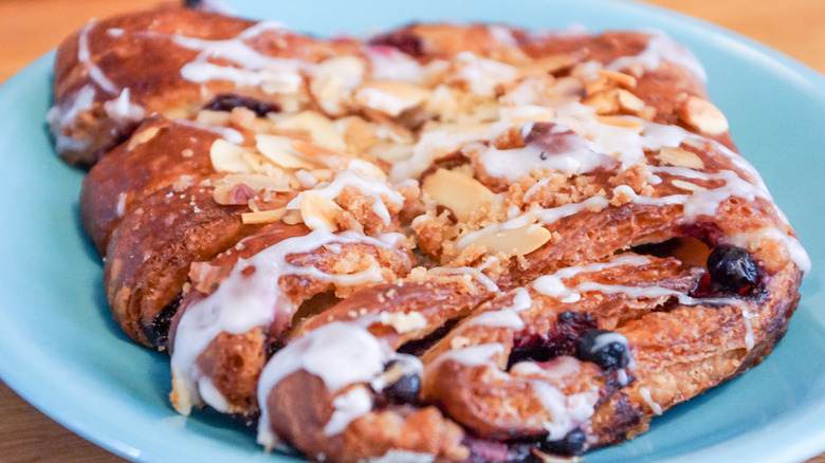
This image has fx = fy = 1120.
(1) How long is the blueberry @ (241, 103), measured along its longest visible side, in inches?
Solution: About 0.6 inches
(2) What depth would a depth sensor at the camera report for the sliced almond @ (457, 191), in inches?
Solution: About 8.7 inches
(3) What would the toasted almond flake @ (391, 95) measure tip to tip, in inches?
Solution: About 0.7 inches
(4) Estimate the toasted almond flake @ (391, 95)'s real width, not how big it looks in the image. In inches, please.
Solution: About 0.3 inches
